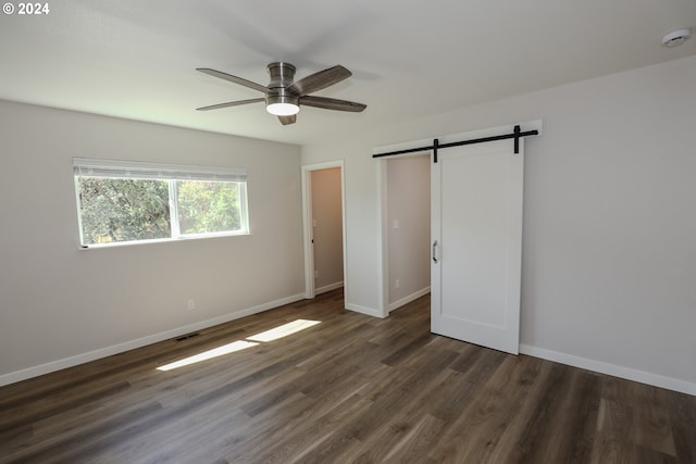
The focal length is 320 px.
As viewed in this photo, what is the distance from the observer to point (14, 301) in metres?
2.88

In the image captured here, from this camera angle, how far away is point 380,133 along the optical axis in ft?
13.4

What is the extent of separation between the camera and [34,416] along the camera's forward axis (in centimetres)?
242

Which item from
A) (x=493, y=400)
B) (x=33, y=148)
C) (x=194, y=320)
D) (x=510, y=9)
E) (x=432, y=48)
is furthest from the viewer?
(x=194, y=320)

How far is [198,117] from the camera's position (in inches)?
134

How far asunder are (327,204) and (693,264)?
4465mm

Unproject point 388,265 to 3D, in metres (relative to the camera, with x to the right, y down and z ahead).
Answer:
(0.56, 0.46, 4.39)

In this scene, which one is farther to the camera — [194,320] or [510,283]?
[194,320]

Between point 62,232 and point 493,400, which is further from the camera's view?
point 62,232

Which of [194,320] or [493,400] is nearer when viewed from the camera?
[493,400]

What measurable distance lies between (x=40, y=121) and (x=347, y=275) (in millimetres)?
3674

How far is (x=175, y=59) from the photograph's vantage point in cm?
208

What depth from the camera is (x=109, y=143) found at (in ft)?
10.9

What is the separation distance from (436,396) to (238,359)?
192 centimetres

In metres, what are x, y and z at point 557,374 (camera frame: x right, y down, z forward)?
(1.82, 1.24, 2.80)

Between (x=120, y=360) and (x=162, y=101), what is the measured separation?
2.59 meters

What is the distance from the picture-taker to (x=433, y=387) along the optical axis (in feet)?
8.75

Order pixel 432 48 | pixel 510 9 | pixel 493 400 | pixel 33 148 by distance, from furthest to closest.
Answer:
1. pixel 33 148
2. pixel 493 400
3. pixel 432 48
4. pixel 510 9

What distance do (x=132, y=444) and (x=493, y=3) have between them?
3.33 m

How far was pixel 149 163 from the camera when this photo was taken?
11.8 ft

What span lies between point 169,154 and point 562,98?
406 cm

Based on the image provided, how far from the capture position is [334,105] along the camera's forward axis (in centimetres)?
224

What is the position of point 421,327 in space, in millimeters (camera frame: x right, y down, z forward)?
(896, 1168, 3938)
